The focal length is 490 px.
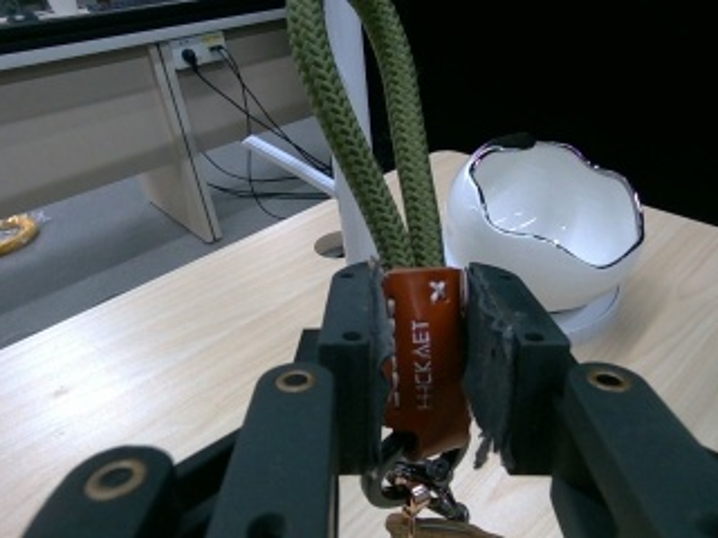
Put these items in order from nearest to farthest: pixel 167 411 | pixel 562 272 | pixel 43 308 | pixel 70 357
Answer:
pixel 562 272 → pixel 167 411 → pixel 70 357 → pixel 43 308

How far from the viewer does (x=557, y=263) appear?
285 millimetres

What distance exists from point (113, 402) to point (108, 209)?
2.21m

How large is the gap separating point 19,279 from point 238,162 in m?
0.97

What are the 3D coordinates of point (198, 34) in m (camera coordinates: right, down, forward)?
(-0.503, -0.739, 1.554)

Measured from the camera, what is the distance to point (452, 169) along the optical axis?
0.59 metres

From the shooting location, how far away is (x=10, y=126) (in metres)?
1.39

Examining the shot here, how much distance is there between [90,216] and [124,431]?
2219 millimetres

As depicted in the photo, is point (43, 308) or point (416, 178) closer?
point (416, 178)

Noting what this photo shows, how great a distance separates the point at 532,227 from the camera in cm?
37.8

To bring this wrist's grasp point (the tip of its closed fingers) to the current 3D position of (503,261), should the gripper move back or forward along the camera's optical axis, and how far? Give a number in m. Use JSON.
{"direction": "forward", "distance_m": 0.187}

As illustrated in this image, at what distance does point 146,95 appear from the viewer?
1.56 m

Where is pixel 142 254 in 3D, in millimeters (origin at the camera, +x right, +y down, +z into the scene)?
(-831, -56, 1915)

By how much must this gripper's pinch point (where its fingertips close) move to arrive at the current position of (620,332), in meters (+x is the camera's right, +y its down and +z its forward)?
(0.171, 0.038, 0.224)

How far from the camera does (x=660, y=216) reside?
457mm

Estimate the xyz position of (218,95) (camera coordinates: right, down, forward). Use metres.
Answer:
(-0.474, -0.591, 1.677)

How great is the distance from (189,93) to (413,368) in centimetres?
173.4

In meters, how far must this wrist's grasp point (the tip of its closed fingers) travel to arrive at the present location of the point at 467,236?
0.21

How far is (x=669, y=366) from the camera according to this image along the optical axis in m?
0.31

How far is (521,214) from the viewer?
37.7 cm

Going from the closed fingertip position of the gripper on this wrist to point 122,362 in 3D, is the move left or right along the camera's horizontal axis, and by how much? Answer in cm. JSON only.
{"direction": "left", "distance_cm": 19.1}

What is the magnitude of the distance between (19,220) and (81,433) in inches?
90.51

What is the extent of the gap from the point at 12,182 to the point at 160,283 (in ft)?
4.32

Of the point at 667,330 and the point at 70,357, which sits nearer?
the point at 667,330

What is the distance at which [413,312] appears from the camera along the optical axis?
0.300ft

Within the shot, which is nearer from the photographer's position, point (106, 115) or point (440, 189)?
point (440, 189)

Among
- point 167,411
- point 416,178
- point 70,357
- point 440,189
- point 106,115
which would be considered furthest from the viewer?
point 106,115
